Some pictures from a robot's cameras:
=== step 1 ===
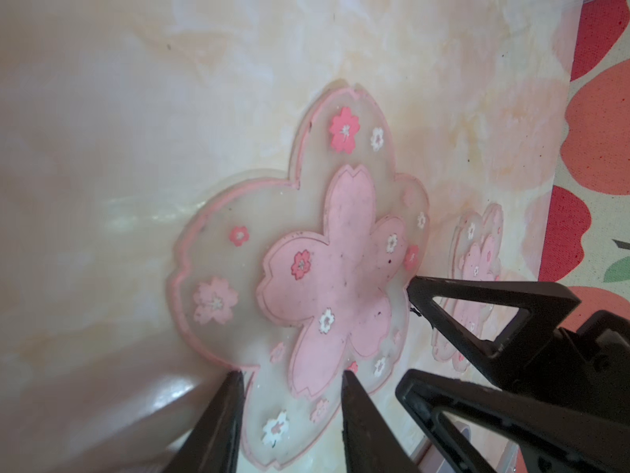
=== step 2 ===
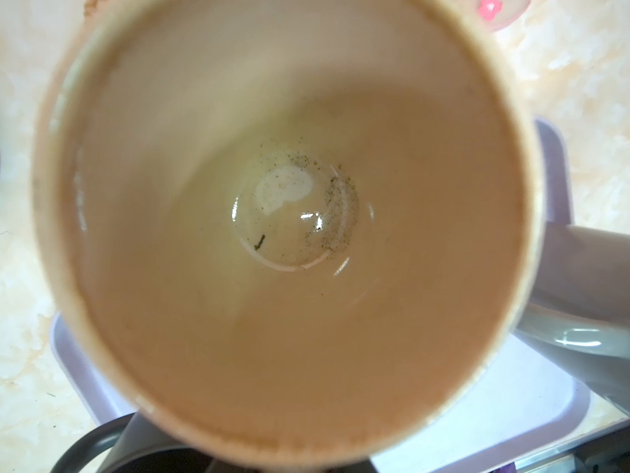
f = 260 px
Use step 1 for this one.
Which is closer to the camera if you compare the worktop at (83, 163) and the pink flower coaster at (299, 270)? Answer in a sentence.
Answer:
Looking at the worktop at (83, 163) and the pink flower coaster at (299, 270), the camera sits closer to the worktop.
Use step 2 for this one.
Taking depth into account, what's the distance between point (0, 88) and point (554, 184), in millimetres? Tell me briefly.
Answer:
The distance from point (0, 88) to point (554, 184) is 381 millimetres.
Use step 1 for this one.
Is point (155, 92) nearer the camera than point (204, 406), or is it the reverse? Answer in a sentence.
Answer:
Of point (155, 92) and point (204, 406), the shallower in depth is point (155, 92).
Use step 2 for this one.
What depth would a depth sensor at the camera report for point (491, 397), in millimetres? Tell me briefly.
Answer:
The z-distance from the camera to point (491, 397) is 254 millimetres.
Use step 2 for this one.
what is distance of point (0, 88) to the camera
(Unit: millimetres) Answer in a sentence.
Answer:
The distance between the camera and point (0, 88) comes out to 144 millimetres.
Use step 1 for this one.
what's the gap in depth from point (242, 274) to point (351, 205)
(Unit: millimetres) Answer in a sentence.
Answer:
Seen from the camera, point (351, 205) lies further off than point (242, 274) by about 35 millimetres.
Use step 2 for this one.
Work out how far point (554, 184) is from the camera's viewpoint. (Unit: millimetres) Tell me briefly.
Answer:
In camera coordinates, point (554, 184) has a depth of 214 millimetres.
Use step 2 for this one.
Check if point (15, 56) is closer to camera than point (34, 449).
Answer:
yes
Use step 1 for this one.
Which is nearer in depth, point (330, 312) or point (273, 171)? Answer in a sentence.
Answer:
Out of point (330, 312) and point (273, 171), closest to the camera is point (273, 171).
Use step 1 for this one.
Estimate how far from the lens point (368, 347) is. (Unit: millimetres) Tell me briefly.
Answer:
The distance between the lens and point (368, 347) is 155 millimetres.
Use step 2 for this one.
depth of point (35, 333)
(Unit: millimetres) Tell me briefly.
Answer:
The range from the camera to point (35, 333) is 177 millimetres.
